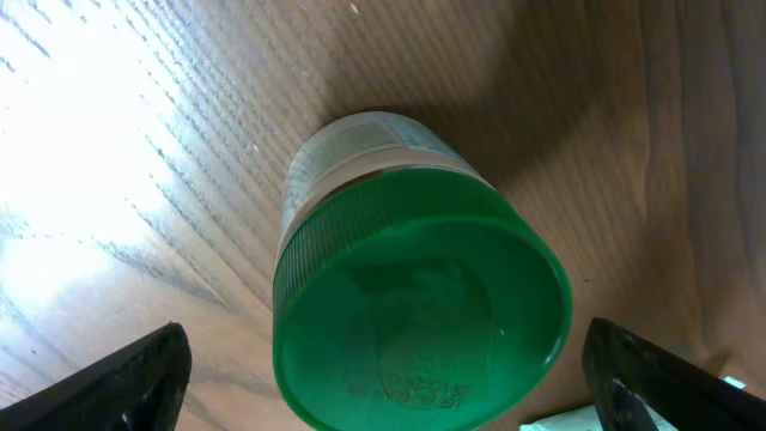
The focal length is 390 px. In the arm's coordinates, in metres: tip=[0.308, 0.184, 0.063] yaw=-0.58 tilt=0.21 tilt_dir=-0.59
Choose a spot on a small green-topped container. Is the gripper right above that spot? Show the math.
Small green-topped container: pixel (424, 301)
Spot straight below the gripper: (378, 356)
Offset right in the picture ≈ 0.007 m
Offset up in the picture ≈ 0.022 m
Picture right, in the arm's axes = (cos(yaw), sin(yaw)) = (cos(-0.58), sin(-0.58)) = (0.836, -0.548)
Picture up, in the arm's axes = (-sin(yaw), cos(yaw)) = (0.548, 0.836)
Move = offset right * picture right + offset up * picture up = 0.007 * (0.836, -0.548) + 0.022 * (0.548, 0.836) = (0.018, 0.015) m
Goal = tip + move = (0.308, 0.184) + (0.018, 0.015) = (0.326, 0.199) m
Length of the move = sqrt(0.018^2 + 0.015^2) = 0.023 m
Lined up (within 0.02 m)? 0.023 >= 0.02, so no
